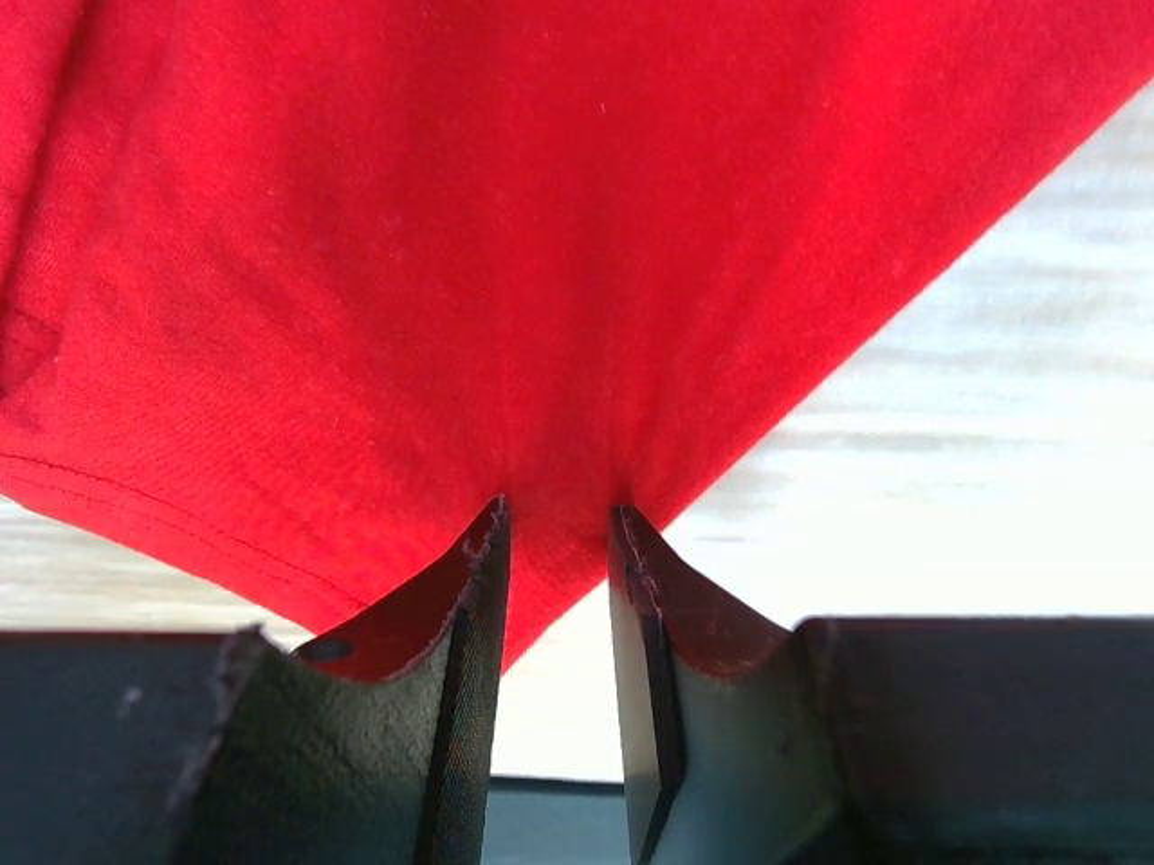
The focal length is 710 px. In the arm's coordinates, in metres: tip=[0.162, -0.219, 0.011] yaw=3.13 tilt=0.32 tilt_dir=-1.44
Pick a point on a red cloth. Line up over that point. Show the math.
Red cloth: at (363, 269)
Going straight down, the gripper lands at: (562, 522)
Error right in the picture ≈ -0.036 m
Error up in the picture ≈ 0.054 m
Picture right, in the arm's axes = (cos(yaw), sin(yaw)) = (cos(3.13), sin(3.13)) = (-1.000, 0.012)
Picture up, in the arm's axes = (-sin(yaw), cos(yaw)) = (-0.012, -1.000)
Move = error right × picture right + error up × picture up = -0.036 × (-1.000, 0.012) + 0.054 × (-0.012, -1.000) = (0.035, -0.054) m
Target = tip + move = (0.162, -0.219) + (0.035, -0.054) = (0.197, -0.273) m
Length of the move = √(0.035² + (-0.054)²) = 0.064 m
Lined up before the move (within 0.02 m)? 0.064 ≥ 0.02, so no
